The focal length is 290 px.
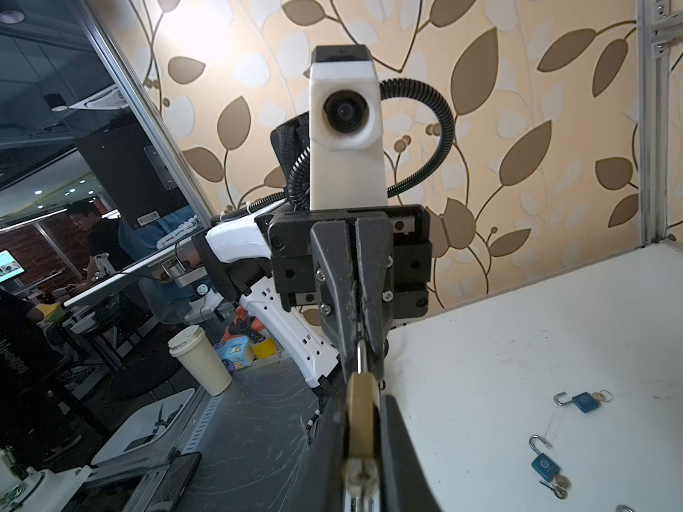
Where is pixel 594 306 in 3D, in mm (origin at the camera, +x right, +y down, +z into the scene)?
(524, 99, 555)

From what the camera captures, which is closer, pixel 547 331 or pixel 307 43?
pixel 547 331

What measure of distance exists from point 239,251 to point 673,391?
65.6cm

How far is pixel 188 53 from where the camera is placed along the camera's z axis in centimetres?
63.1

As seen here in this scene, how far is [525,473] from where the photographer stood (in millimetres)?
392

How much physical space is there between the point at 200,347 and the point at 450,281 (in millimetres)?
701

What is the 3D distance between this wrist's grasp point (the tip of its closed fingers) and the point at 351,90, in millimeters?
123

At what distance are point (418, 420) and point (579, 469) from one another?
0.782 ft

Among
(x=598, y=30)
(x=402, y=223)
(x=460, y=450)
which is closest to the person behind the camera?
(x=402, y=223)

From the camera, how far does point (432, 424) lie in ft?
1.677

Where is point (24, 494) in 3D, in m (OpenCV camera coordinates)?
(-0.685, 0.483, 0.696)

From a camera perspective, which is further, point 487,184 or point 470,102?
point 487,184

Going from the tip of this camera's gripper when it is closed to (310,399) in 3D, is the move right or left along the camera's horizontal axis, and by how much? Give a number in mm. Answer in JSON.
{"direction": "left", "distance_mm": 76}

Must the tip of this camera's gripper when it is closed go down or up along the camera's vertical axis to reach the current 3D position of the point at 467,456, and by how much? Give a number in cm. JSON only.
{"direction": "down", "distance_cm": 24.8}

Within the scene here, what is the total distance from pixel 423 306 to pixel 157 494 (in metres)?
0.767

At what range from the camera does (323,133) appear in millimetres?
143

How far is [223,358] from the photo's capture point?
0.909m

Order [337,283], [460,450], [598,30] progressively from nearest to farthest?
1. [337,283]
2. [460,450]
3. [598,30]

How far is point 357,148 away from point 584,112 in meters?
0.726

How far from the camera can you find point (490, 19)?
21.32 inches

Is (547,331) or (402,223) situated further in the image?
(547,331)

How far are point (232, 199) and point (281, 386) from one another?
470 mm

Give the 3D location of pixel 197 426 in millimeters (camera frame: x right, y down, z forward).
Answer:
(-370, 413, 787)

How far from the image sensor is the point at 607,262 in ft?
2.083

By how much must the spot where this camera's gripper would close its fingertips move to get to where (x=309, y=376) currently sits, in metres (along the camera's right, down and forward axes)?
(-0.058, 0.146, 0.409)

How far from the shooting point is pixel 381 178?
182mm

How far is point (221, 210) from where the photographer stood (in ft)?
2.517
